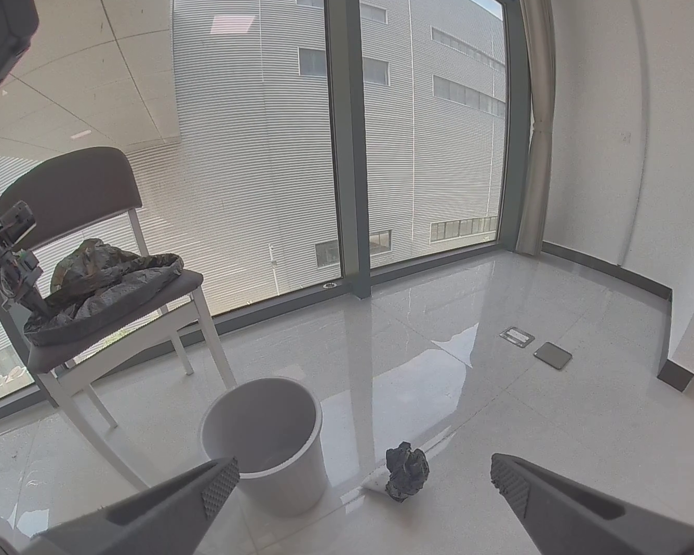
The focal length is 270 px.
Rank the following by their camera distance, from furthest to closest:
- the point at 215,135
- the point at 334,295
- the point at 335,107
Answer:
1. the point at 334,295
2. the point at 335,107
3. the point at 215,135

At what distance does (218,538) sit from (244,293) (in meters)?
0.98

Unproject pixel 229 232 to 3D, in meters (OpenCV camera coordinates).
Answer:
(-0.498, -0.203, 1.114)

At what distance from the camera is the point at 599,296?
1.25 meters

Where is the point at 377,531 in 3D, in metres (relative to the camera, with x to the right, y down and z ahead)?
(0.056, 0.499, 0.383)

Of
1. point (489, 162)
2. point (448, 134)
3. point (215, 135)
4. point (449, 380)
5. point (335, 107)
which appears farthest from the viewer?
point (489, 162)

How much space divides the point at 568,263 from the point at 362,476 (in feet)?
7.35

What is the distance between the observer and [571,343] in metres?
0.87

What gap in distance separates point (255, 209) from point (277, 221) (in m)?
0.11

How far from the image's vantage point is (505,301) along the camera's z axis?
4.055 feet

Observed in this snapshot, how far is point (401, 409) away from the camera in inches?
27.02

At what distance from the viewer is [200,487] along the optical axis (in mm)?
58

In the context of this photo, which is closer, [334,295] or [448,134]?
[334,295]

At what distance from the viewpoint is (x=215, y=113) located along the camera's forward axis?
95.5cm

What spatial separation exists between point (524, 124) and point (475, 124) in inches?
18.25

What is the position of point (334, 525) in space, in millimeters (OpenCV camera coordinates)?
(-33, 498, 404)

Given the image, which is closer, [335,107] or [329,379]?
[329,379]

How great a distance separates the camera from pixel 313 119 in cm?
115.9

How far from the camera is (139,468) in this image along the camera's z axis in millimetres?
508

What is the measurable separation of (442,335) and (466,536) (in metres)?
0.73

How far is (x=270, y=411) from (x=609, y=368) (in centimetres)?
117.9

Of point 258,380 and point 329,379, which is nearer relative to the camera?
point 258,380

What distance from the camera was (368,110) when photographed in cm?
125.3
